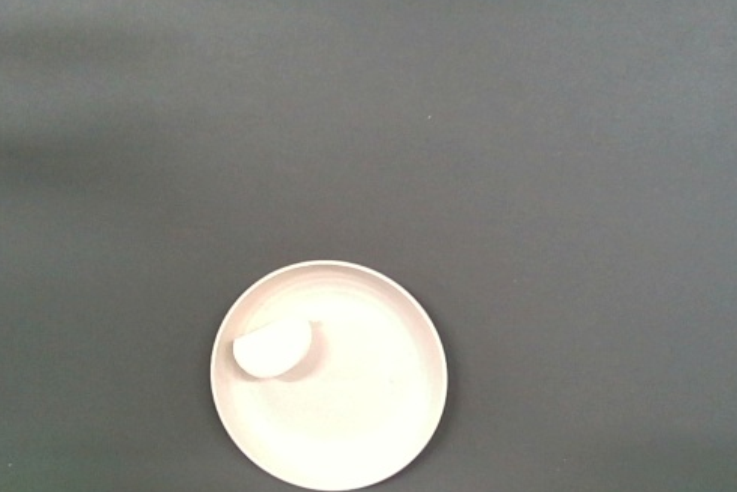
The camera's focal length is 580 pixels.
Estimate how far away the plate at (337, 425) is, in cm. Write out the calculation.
Real size: about 19.6 cm
Opposite edges: (211, 375), (445, 375)
Size in the image = 445 - 211 = 234 px
Distance = focal length * real size / size in the image = 580 * 19.6 / 234 = 48.6 cm
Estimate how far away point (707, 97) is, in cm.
46.0
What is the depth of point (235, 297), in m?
0.498
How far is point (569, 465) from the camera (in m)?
0.513
